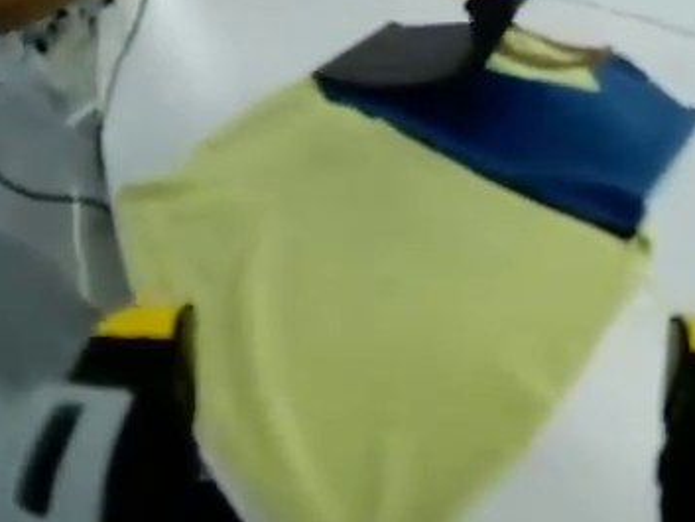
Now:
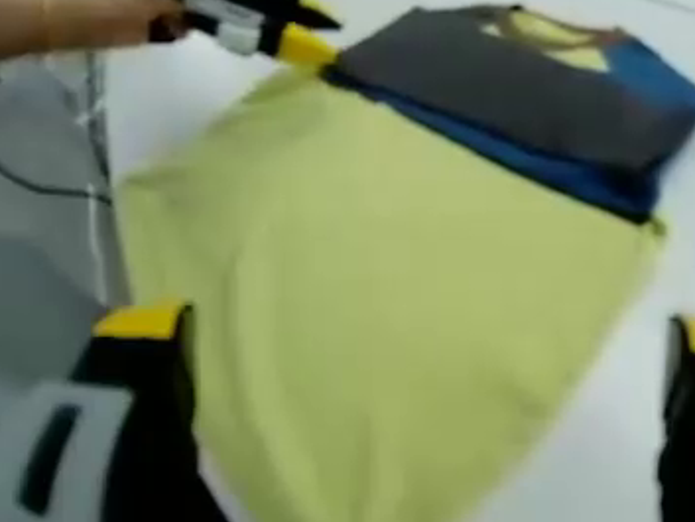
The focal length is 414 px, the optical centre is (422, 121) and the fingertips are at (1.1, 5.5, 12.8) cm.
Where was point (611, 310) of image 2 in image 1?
[599, 321]
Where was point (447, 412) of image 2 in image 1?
[449, 417]
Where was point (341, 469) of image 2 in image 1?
[351, 472]
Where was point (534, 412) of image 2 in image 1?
[530, 417]
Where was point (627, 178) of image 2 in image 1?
[614, 194]
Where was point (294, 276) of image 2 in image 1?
[299, 286]
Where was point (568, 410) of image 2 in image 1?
[560, 415]
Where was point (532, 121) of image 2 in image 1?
[523, 138]
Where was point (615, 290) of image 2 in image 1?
[603, 303]
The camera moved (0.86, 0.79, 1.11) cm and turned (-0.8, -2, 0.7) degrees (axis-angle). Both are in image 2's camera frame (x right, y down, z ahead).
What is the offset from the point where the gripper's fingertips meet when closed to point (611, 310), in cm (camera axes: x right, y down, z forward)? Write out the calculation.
Same point in image 1: (599, 321)
Lens distortion: too large to triangulate
Depth ≈ 16.5 cm
Right of the camera ≈ 8.8 cm
Down from the camera ≈ 8.8 cm
Offset = (right, down, depth) − fingertips = (8.8, 8.8, 16.5) − (1.1, 5.5, 12.8) = (7.7, 3.3, 3.7) cm
Between the fingers? no
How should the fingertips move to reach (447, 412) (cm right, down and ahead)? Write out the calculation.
Same point in image 1: (449, 417)
Lens distortion: significant, but it mostly cancels in the depth
Corrected for the turn = (449, 417) rotated by (0.8, 2, -0.7) degrees = (467, 409)
Disparity in x = 467 − 447 = 20 px
Pixels from centre = 467 − 422 = 45 px
Depth = (focal length × move right − pixels from centre × move ahead) / disparity = (414 × 0.86 − 45 × 1.11) / 20 = (356.04 − 49.95) / 20 = 306.09 / 20 = 15.3 cm
Right of the camera ≈ 1.1 cm
Down from the camera ≈ 13.1 cm
Offset = (right, down, depth) − fingertips = (1.1, 13.1, 15.3) − (1.1, 5.5, 12.8) = (0.0, 7.6, 2.5) cm
Between the fingers? no
